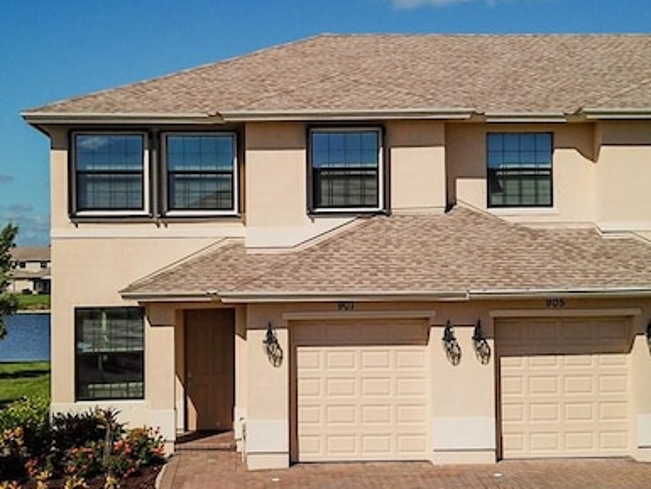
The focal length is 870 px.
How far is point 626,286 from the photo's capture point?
51.1ft

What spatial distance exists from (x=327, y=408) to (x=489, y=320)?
328 centimetres

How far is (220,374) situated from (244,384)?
2270mm

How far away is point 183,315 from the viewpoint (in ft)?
59.1

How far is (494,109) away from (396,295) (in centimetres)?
538

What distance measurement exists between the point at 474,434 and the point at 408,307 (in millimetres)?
2502

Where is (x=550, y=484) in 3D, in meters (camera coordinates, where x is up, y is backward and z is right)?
(-3.87, -14.31, 3.61)

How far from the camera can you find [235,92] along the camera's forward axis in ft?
60.6

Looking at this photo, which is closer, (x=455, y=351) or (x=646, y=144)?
(x=455, y=351)

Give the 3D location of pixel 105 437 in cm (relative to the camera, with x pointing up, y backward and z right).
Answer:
(-366, -1619, -417)

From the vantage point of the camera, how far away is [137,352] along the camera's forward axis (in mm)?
17568

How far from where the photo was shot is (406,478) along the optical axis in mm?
14635

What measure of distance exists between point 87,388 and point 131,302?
6.49 feet

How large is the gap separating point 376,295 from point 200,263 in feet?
13.5

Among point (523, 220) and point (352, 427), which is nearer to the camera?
point (352, 427)

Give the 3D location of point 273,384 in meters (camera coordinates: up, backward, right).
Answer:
(-2.47, -15.24, -0.92)

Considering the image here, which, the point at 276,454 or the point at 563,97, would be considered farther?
the point at 563,97

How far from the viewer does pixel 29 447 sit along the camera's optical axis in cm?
1605

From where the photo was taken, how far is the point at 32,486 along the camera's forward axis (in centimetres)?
1403

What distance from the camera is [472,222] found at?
694 inches

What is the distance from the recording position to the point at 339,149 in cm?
1763
